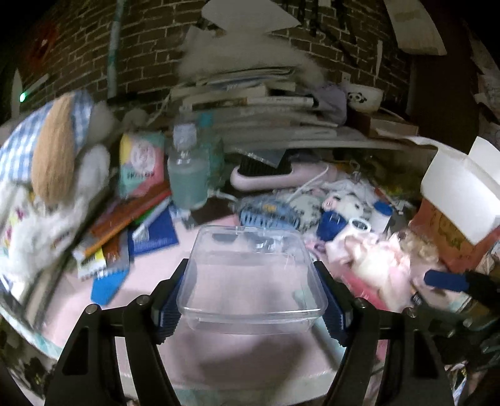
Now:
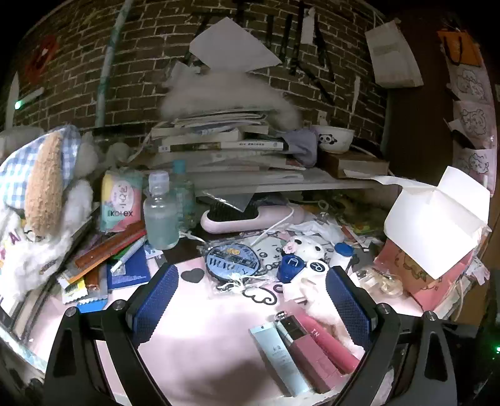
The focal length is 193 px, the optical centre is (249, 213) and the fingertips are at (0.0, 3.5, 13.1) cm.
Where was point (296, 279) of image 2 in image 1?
[339, 238]
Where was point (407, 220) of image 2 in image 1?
[446, 180]
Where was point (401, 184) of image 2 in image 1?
[436, 145]
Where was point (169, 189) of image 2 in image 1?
[196, 142]
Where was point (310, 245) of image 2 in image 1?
[350, 202]
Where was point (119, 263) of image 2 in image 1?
[142, 228]
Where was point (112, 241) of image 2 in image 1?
[132, 205]
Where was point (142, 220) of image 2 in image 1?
[166, 180]
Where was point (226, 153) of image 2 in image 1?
[253, 108]
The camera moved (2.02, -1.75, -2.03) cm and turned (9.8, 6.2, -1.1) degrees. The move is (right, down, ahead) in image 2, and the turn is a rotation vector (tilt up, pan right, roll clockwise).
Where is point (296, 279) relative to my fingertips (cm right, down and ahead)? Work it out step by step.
Match in image 1: (339, 238)
Lens distortion: too large to triangulate
Estimated depth ≈ 20.9 cm
Right of the camera ≈ 5.5 cm
Down from the camera ≈ 7.8 cm
Offset = (right, down, depth) - fingertips = (5.5, 7.8, 20.9) - (0.0, 3.5, 13.1) = (5.5, 4.3, 7.8) cm
Would the fingertips close on that exact spot? no
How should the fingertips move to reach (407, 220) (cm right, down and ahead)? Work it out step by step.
Match in image 1: (446, 180)
Lens distortion: too large to triangulate
Estimated depth ≈ 19.2 cm
Right of the camera ≈ 21.0 cm
Down from the camera ≈ 1.0 cm
Offset = (right, down, depth) - fingertips = (21.0, 1.0, 19.2) - (0.0, 3.5, 13.1) = (21.0, -2.5, 6.1) cm
Would the fingertips close on that exact spot? no
